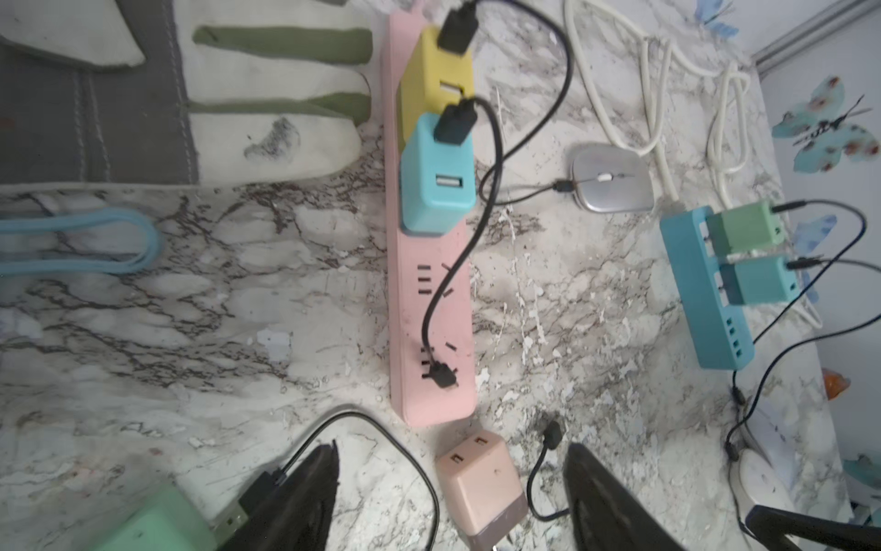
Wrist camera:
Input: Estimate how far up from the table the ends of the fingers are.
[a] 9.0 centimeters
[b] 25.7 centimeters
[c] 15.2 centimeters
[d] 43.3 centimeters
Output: a
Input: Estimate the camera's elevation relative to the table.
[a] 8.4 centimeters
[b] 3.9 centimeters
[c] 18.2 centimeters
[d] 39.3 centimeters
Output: c
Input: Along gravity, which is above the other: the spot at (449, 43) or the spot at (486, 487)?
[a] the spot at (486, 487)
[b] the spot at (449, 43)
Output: b
